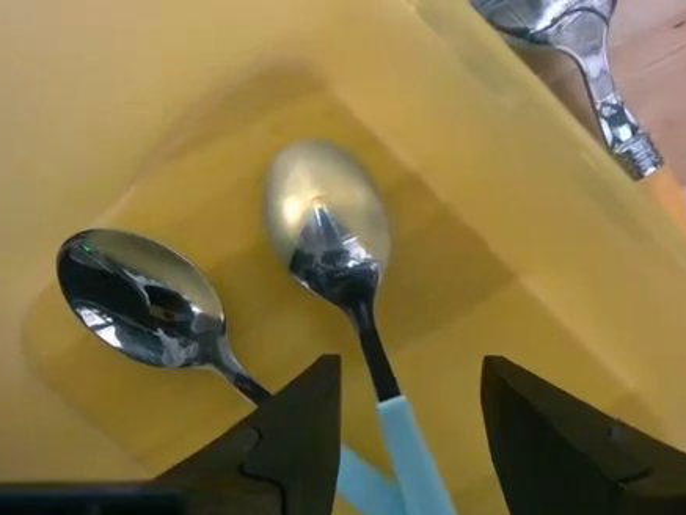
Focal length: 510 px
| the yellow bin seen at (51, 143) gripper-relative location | Left 91 mm / up 46 mm / forward 37 mm. |
